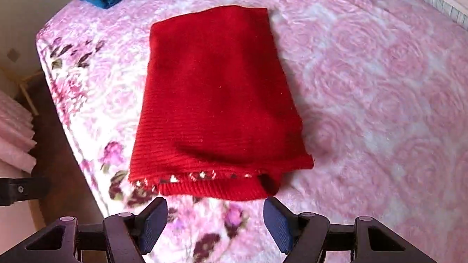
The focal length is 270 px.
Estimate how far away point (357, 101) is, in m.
0.420
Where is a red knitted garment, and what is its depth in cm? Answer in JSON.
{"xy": [217, 104], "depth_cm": 43.0}
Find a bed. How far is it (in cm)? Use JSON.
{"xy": [372, 114], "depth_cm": 40.3}
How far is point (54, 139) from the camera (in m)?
1.408
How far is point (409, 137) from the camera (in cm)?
36.7
